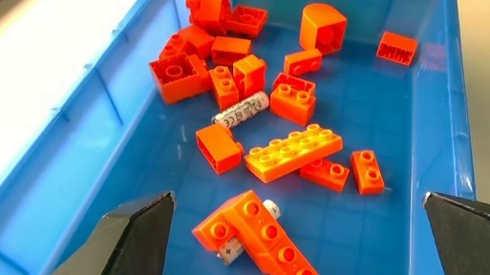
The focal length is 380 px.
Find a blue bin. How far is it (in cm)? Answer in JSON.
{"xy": [115, 146], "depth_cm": 24.4}
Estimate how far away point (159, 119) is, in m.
0.265
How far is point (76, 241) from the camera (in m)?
0.210
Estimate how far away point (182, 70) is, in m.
0.279
